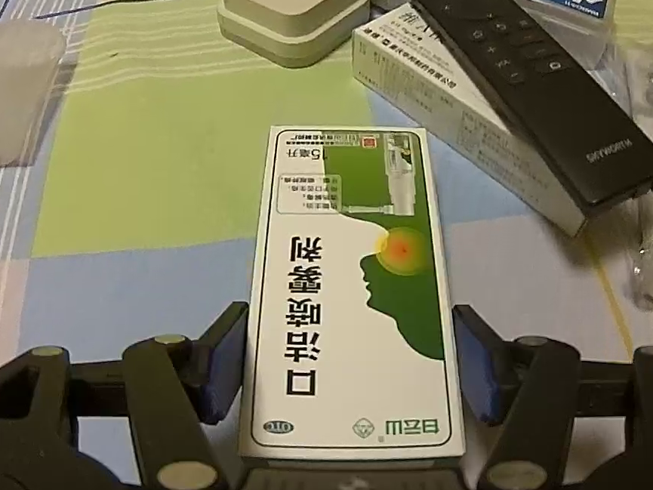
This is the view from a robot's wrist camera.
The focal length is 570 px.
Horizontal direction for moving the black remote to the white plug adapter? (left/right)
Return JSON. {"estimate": "left"}
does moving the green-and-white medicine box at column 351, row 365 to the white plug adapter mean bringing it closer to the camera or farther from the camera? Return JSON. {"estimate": "farther"}
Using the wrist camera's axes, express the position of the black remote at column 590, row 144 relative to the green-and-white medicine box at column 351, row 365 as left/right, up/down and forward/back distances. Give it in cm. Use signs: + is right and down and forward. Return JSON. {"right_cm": 7.8, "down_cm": -5.7, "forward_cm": 4.1}
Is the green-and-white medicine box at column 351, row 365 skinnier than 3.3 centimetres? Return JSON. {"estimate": false}
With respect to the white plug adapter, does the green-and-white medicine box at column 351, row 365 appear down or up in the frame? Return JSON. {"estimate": "down"}
